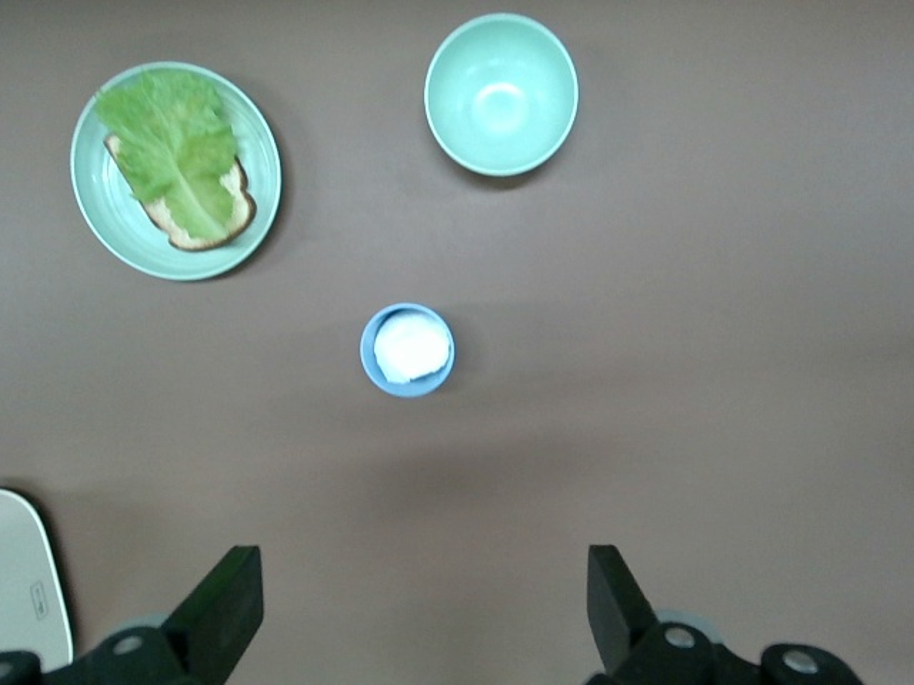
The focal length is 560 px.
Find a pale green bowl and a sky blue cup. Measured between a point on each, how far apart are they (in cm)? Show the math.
Pale green bowl: pixel (503, 79), depth ~ 51.9 cm
Sky blue cup: pixel (426, 384), depth ~ 52.5 cm
Difference in the image plane ~ 29.7 cm
Depth difference = 52.5 - 51.9 = 0.6 cm
Distance = sqrt(difference in the image plane**2 + depth difference**2) = sqrt(29.7**2 + 0.6**2) = 29.7 cm
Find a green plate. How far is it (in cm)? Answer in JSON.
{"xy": [109, 207], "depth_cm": 53.7}
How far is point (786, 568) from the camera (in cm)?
60.2
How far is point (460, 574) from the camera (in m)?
0.605
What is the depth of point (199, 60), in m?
0.530
